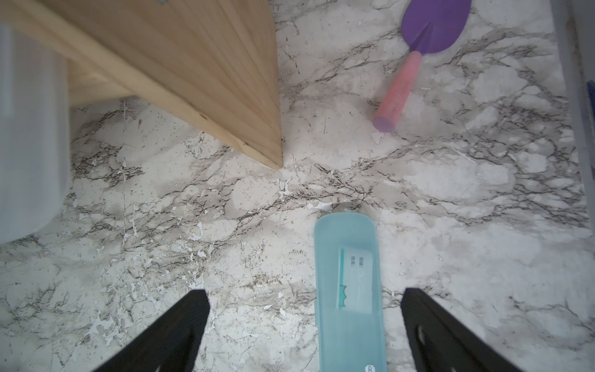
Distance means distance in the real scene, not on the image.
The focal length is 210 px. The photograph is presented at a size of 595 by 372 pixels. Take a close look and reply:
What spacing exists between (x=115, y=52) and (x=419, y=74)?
0.31 meters

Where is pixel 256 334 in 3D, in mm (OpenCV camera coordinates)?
(-55, 181, 269)

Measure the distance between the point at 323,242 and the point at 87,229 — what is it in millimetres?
358

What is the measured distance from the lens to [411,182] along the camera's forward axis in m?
0.26

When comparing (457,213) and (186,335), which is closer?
(186,335)

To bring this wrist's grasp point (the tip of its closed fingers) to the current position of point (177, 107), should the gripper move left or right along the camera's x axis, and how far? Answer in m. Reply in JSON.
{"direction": "left", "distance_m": 0.055}

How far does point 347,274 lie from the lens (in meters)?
0.24

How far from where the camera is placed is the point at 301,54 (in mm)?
290

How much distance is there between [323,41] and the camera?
0.29 m

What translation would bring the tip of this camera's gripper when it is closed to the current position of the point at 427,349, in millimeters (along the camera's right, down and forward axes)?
(51, 11, -11)

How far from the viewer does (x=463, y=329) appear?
7.1 centimetres

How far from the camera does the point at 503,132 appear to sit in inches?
9.71

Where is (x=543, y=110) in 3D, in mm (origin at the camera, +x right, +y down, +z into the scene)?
(286, -80, 242)

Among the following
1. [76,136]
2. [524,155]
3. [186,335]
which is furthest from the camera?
[76,136]

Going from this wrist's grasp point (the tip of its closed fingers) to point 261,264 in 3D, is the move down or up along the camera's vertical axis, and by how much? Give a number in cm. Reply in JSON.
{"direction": "down", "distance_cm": 4.8}

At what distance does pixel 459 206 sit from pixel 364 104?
163 mm

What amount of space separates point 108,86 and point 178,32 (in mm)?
35

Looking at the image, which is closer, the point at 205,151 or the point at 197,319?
the point at 197,319

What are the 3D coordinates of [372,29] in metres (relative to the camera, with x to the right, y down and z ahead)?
(0.098, -0.194, 0.278)

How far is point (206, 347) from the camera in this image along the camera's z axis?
27.6 cm

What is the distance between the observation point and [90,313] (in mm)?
304

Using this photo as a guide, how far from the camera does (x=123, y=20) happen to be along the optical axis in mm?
64

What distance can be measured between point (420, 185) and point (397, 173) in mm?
30

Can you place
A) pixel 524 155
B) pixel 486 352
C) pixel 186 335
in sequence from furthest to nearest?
pixel 524 155
pixel 186 335
pixel 486 352

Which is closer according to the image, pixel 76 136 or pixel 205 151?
pixel 205 151

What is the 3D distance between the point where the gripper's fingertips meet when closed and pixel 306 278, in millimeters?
183

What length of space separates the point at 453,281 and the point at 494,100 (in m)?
0.21
